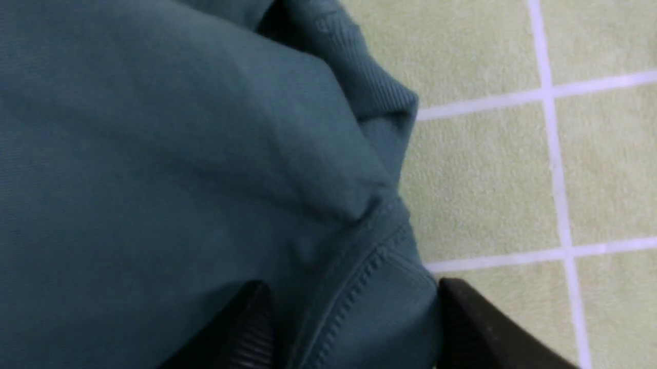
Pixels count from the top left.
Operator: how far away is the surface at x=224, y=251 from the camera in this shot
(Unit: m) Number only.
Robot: 0.122
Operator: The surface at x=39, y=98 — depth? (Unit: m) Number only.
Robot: 0.116
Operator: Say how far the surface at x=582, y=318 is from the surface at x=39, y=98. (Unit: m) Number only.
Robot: 0.150
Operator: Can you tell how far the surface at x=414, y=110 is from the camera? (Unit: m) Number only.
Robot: 0.119
